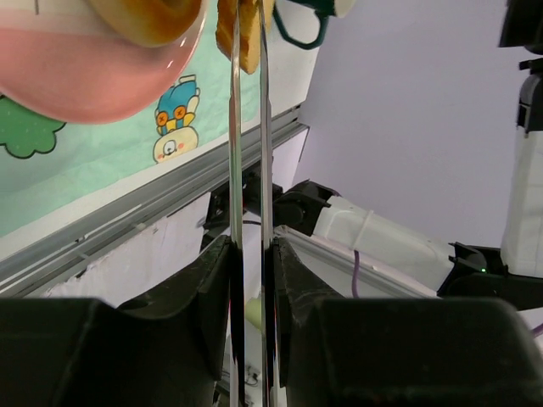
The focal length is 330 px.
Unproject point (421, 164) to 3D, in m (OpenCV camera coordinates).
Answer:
(0.339, -0.093, 0.720)

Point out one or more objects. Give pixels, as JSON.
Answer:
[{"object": "tong blades", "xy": [236, 170]}, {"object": "bread", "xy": [249, 34]}]

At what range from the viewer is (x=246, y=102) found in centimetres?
46.5

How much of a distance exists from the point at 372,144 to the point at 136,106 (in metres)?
0.588

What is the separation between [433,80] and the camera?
2.096 ft

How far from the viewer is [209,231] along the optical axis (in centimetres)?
52.6

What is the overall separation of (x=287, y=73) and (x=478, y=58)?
0.354 m

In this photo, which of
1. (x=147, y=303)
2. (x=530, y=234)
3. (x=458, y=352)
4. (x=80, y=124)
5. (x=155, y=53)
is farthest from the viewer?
(x=530, y=234)

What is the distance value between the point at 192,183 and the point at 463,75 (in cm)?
54.5

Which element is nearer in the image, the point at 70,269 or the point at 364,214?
the point at 70,269

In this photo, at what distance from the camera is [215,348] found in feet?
0.361

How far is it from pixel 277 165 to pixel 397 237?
1.010 feet

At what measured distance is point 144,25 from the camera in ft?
0.700

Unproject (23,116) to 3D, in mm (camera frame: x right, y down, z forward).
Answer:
(-150, -56, 205)

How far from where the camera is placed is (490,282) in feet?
1.370

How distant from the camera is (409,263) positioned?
1.548 ft

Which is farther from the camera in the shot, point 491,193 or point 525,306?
point 491,193

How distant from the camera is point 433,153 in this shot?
70.0 cm
